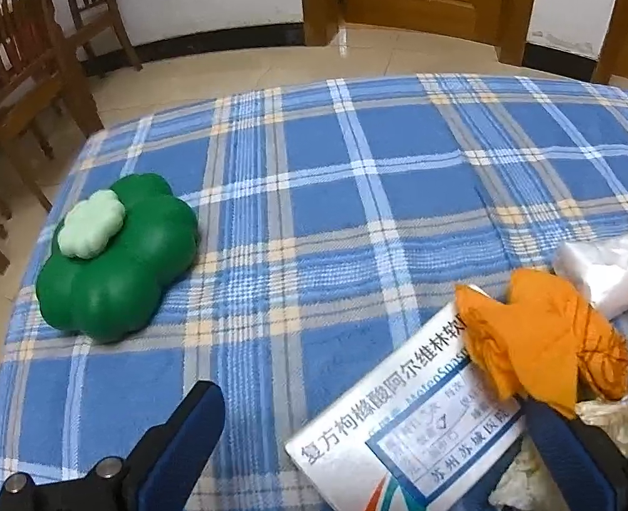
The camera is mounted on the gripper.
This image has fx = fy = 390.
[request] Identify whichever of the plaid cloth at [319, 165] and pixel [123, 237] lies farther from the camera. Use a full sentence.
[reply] Out of the plaid cloth at [319, 165] and pixel [123, 237], the one further from the camera is the plaid cloth at [319, 165].
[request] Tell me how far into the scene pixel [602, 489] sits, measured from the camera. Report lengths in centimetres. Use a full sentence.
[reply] The camera is separated from pixel [602, 489] by 5.0 cm.
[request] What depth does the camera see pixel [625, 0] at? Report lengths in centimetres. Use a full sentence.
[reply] In camera coordinates, pixel [625, 0] has a depth of 93.7 cm.
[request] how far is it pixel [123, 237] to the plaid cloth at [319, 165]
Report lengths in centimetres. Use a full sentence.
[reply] The straight-line distance between pixel [123, 237] and the plaid cloth at [319, 165] is 11.2 cm.
